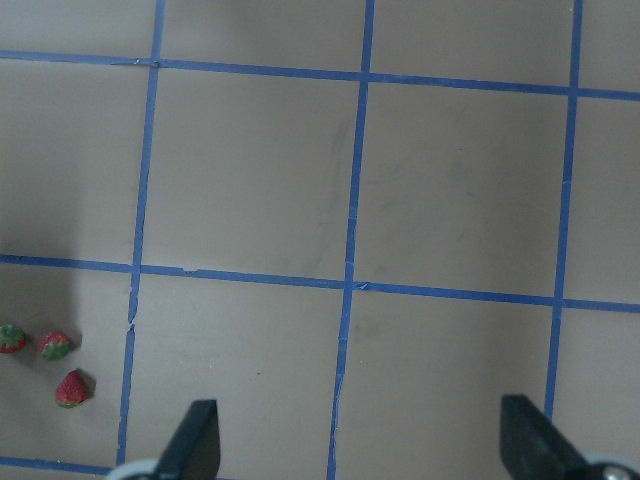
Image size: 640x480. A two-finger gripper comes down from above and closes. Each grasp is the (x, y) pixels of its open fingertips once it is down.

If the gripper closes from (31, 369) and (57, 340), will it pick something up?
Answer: No

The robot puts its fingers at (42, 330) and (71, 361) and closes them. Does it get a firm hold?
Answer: Yes

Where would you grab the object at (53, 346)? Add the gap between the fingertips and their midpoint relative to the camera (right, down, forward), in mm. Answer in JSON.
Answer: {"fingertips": [[40, 320], [77, 368]], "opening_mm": 69, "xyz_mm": [-300, 118, 529]}

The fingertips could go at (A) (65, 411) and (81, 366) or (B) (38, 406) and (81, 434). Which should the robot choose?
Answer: A

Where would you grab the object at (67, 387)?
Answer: [[48, 377], [100, 405]]

